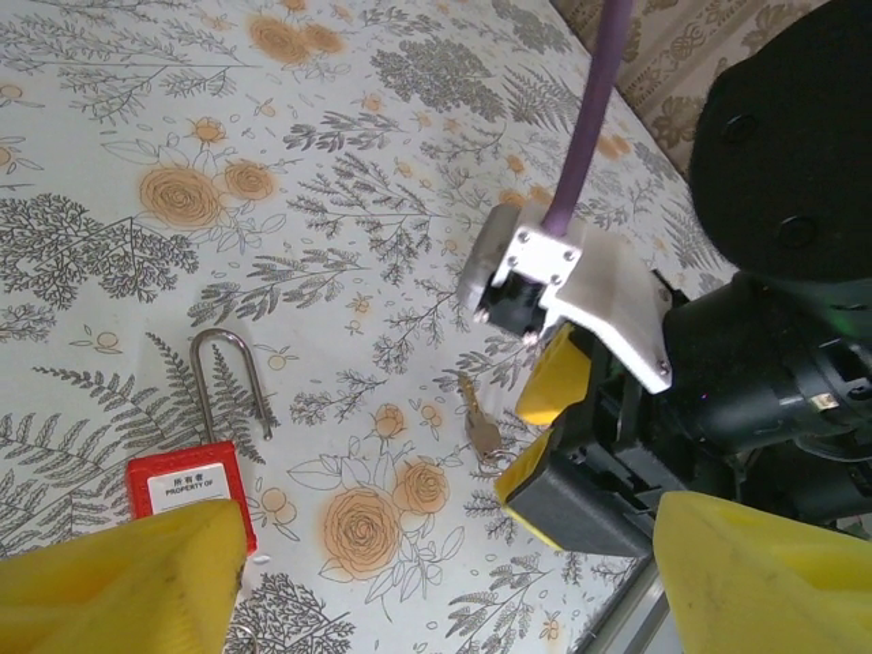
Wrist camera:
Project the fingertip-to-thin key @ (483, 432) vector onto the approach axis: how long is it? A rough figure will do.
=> 184 millimetres
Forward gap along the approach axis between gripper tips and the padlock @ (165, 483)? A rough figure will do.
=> 81 millimetres
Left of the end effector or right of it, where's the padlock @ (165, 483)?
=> left
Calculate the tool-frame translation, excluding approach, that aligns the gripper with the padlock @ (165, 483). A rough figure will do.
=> left: 104 millimetres / down: 65 millimetres
